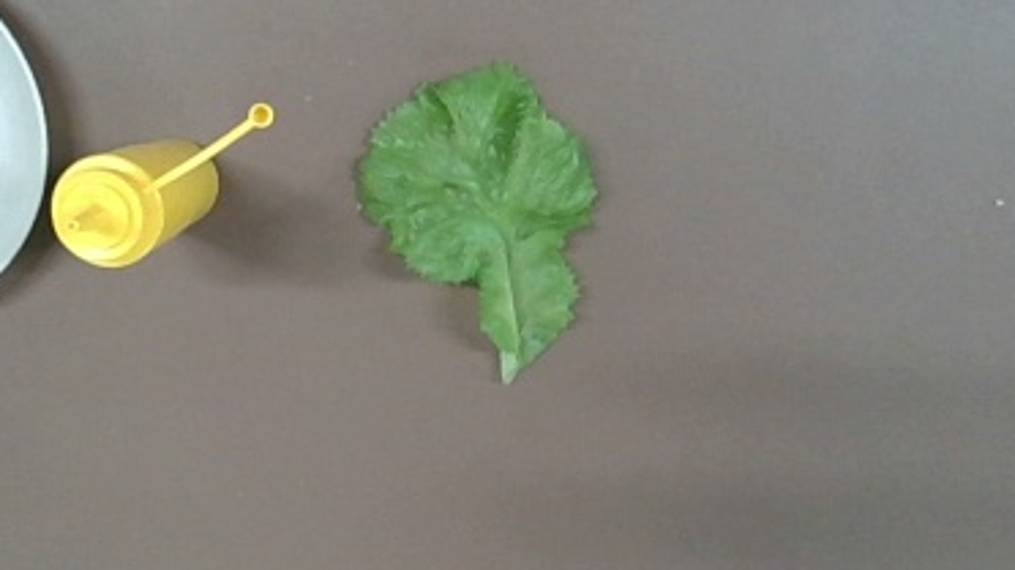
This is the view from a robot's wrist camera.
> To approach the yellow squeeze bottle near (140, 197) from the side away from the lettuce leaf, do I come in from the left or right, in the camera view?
Left
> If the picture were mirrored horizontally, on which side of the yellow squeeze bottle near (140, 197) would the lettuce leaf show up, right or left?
Left
